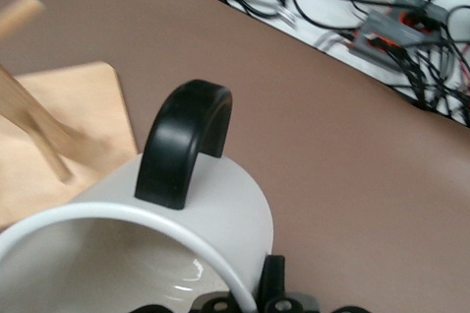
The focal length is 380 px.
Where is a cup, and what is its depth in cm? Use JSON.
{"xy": [174, 228], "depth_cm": 11.0}
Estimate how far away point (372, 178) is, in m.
0.54
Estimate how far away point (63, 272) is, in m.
0.15
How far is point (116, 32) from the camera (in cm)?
48.5
